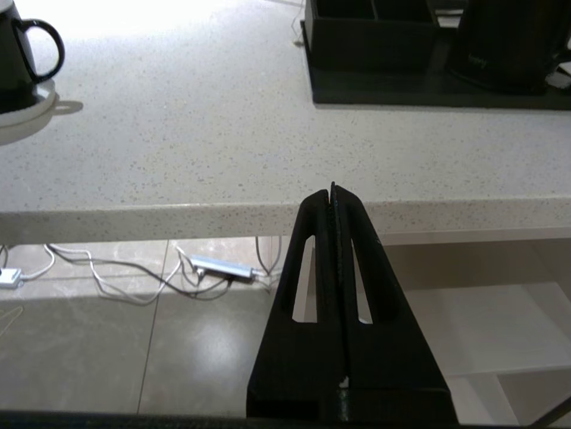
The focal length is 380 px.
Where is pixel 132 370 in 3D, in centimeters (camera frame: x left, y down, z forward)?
(44.1, 45.0, 111.4)

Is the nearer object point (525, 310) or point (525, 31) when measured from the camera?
point (525, 31)

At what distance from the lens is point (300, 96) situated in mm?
429

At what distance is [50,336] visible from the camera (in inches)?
46.19

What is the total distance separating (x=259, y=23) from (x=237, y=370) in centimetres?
91.9

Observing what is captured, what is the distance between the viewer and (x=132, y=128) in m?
0.381

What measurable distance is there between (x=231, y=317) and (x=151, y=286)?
0.293 m

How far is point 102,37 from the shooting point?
0.542m

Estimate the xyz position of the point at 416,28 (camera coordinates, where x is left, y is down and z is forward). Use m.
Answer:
(-0.161, -0.230, 0.467)

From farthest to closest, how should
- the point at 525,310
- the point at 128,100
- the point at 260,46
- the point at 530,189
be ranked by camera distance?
the point at 525,310, the point at 260,46, the point at 128,100, the point at 530,189

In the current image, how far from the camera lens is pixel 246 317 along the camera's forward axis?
4.006 ft

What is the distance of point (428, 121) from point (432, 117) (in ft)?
0.039

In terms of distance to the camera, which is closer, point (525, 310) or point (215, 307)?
point (525, 310)

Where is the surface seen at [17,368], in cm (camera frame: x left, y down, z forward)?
(76.9, 44.2, 111.4)

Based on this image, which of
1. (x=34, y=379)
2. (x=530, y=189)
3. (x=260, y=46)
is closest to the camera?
(x=530, y=189)

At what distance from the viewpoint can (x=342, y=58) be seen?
1.601 feet

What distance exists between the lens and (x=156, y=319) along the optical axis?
3.978 ft

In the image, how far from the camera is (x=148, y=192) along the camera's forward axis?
0.318 metres

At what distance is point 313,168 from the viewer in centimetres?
34.1

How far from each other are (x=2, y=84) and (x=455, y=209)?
17.49 inches

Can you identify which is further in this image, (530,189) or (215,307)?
(215,307)

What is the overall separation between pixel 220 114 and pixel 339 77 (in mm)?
161

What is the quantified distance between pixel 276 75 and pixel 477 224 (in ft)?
0.929
